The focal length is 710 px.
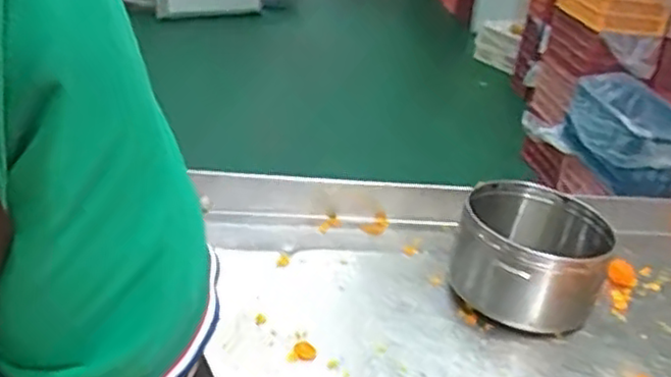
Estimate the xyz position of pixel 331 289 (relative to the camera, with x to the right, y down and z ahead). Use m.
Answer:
(-0.003, 0.105, 0.735)

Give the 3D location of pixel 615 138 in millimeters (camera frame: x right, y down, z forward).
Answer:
(1056, -190, 2623)

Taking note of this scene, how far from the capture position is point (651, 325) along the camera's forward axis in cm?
73.3

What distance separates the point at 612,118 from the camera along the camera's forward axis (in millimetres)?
2616

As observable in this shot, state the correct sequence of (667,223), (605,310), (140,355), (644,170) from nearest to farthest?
(140,355) → (605,310) → (667,223) → (644,170)

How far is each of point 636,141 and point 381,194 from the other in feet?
6.168

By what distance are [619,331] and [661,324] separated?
58 millimetres

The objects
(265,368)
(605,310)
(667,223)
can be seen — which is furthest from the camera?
(667,223)

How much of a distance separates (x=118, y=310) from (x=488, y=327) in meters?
0.532

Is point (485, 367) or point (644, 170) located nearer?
point (485, 367)

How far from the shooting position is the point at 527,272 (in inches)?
25.55

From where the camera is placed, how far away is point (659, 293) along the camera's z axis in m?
0.798

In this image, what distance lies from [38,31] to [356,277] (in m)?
0.613

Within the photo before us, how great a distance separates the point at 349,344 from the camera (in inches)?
25.38

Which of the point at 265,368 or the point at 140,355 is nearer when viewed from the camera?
the point at 140,355

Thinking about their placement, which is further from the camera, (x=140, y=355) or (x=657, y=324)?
(x=657, y=324)

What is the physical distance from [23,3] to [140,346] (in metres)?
0.106

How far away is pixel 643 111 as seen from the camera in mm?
2532

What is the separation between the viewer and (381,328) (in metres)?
0.674

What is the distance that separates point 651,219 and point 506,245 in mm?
364

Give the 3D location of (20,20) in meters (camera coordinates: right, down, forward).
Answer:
(-0.073, -0.039, 0.165)

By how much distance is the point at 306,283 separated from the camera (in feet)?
2.434

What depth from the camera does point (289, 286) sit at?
0.730m
